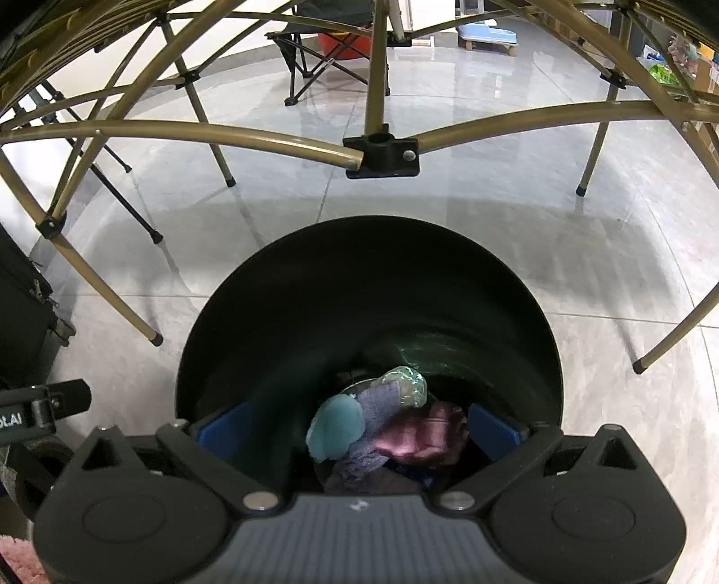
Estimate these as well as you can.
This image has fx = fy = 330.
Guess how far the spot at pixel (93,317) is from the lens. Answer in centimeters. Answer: 56.1
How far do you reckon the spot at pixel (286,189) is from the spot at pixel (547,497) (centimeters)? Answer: 71.5
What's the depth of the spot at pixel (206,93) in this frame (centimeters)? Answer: 117.2
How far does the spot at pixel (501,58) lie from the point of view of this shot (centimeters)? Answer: 110.3
